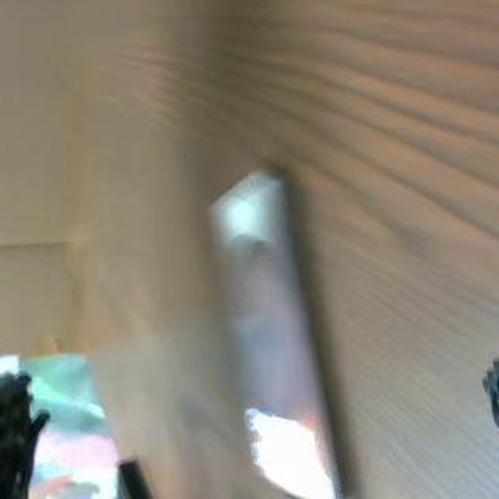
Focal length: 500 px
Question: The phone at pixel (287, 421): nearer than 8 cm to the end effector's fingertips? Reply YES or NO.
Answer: NO

